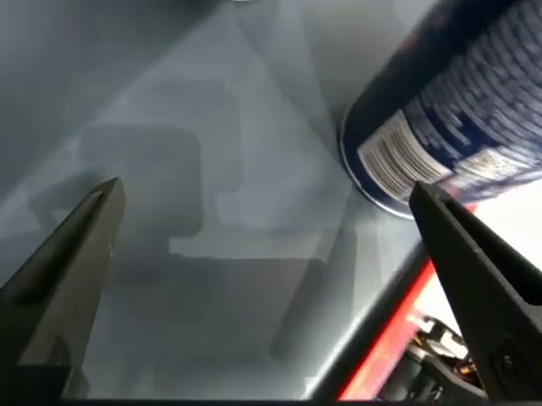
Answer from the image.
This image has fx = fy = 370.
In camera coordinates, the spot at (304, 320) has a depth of 14 centimetres.
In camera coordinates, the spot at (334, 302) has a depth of 14 centimetres.
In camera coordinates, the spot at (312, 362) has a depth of 14 centimetres.
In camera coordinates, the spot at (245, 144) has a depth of 16 centimetres.
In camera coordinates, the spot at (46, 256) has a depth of 8 centimetres.
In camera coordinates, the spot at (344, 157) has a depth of 16 centimetres.
